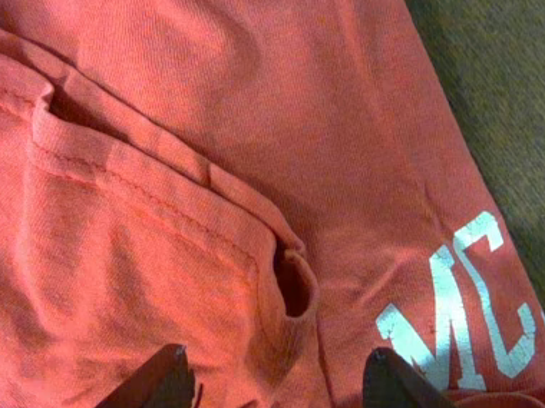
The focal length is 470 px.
(1) What's the range from the camera to the spot at (x=385, y=178)? Round it. Use a full sentence.
Solution: The distance from the camera to the spot at (x=385, y=178) comes out to 13 centimeters.
(2) What's the camera's distance to the spot at (x=369, y=239)? Round it. Use a full sentence.
Solution: Seen from the camera, the spot at (x=369, y=239) lies at a depth of 13 centimeters.
(3) What distance separates the spot at (x=372, y=199) from the camera? Round it. Use a full sentence.
Solution: Looking through the camera, the spot at (x=372, y=199) is about 13 centimeters away.
(4) How far from the camera would you say the spot at (x=515, y=122) is? Round it. Use a full sentence.
Solution: The spot at (x=515, y=122) sits 14 centimeters from the camera.
